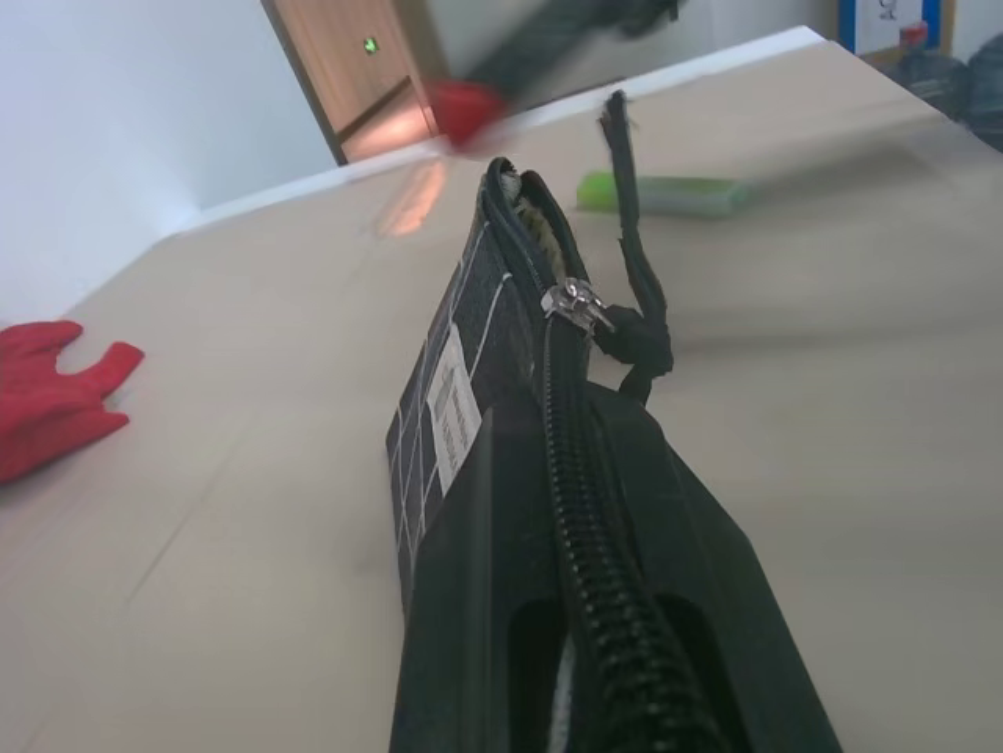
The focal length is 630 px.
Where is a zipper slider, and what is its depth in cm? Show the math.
Position in the image: (572, 298)
Edges: (548, 292), (606, 315)
Span in pixels = sqrt((606 - 548)**2 + (315 - 292)**2) = 62 px
Physical span ~ 1.0 cm
Distance = focal length * physical span / span in pixels = 630 * 1.0 / 62 = 10.2 cm
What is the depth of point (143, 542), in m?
0.294
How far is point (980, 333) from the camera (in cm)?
21.6
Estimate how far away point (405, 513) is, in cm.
21.2
